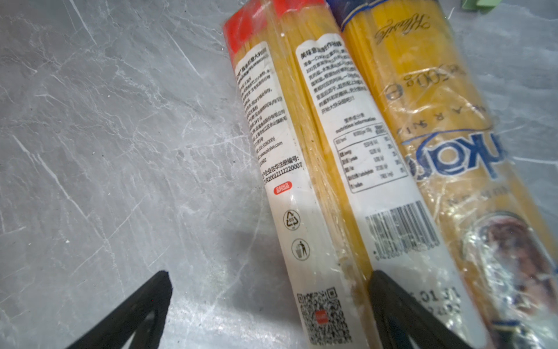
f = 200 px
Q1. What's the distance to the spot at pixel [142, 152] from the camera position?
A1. The distance between the camera and the spot at pixel [142, 152] comes out to 16.7 cm.

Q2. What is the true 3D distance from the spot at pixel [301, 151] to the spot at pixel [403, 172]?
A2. The distance from the spot at pixel [301, 151] to the spot at pixel [403, 172] is 5.3 cm.

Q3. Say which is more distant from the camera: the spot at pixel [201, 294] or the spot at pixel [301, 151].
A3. Of the spot at pixel [201, 294] and the spot at pixel [301, 151], the one with the larger depth is the spot at pixel [201, 294].

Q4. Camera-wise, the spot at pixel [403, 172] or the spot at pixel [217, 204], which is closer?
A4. Weighing the spot at pixel [403, 172] against the spot at pixel [217, 204] for camera distance, the nearer is the spot at pixel [403, 172].

